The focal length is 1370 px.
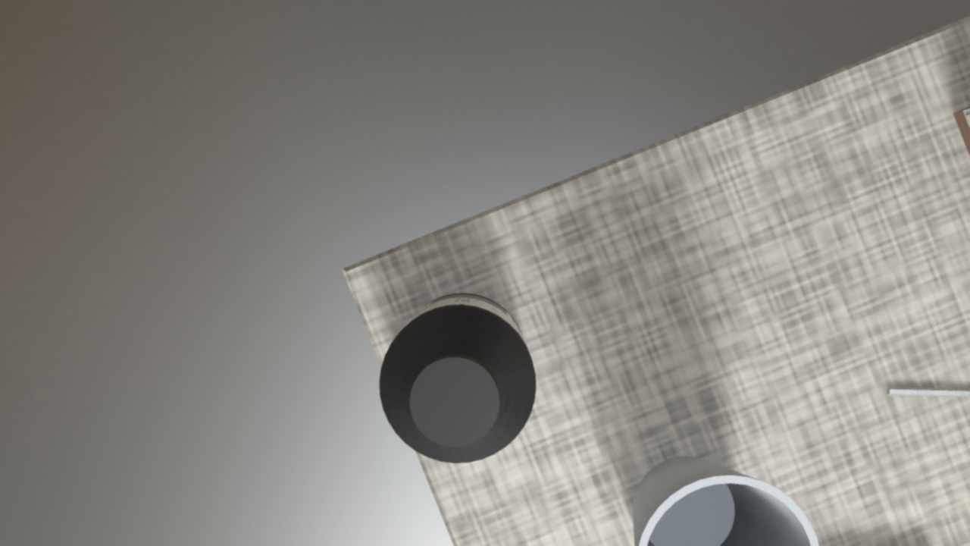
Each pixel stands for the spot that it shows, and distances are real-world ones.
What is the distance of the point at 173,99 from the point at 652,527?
926mm

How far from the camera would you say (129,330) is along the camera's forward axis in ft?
4.39

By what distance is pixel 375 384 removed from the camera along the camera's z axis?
4.392ft

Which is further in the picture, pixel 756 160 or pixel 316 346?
pixel 316 346

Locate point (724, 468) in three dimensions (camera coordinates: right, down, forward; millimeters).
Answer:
(99, 80, 565)

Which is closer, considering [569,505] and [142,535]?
[569,505]

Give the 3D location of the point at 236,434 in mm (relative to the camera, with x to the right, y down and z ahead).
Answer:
(-242, 158, 1340)

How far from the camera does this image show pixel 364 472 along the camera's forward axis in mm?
1341

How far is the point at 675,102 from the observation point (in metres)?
1.33

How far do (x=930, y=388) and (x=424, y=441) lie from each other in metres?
0.26

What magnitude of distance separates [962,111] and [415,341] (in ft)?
0.93

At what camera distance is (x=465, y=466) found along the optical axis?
2.075 ft

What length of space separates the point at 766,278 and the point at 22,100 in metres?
0.92

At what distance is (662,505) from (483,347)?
0.320 feet

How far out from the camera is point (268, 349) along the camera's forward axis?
4.389 feet

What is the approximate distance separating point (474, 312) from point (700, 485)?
0.11 metres

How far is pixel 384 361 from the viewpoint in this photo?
509mm

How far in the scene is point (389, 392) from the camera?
1.648 feet

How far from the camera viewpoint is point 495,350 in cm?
49.1

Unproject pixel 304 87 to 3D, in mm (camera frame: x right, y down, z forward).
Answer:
(-175, -179, 1331)
